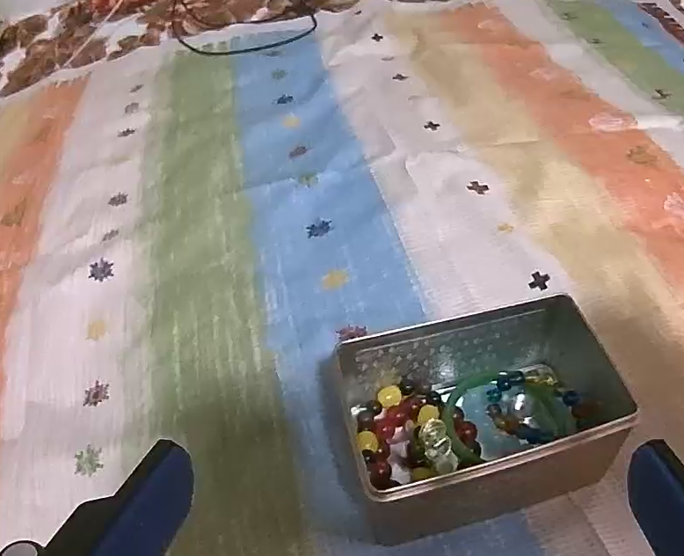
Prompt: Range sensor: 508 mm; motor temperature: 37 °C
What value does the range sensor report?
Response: 508 mm

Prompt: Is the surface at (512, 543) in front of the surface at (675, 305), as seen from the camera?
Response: Yes

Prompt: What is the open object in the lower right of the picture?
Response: A rectangular metal tin

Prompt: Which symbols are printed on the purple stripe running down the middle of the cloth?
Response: That stripe is blue, not purple; it has small star-like shapes

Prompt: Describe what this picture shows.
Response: An open metal tin holding colorful beads and a green ring sits on a cloth with pastel stripes, with dark gripper fingers at the bottom corners.

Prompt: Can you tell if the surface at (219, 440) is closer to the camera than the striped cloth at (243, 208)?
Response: Yes

